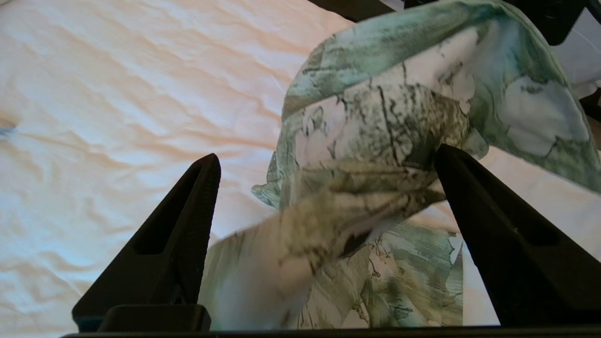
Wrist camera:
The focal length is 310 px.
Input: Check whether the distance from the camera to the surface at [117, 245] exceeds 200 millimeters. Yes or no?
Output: yes
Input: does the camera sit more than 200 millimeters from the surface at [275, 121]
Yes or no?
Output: yes
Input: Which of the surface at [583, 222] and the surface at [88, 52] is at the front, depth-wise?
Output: the surface at [583, 222]
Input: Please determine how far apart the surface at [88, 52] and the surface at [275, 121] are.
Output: 319 millimeters
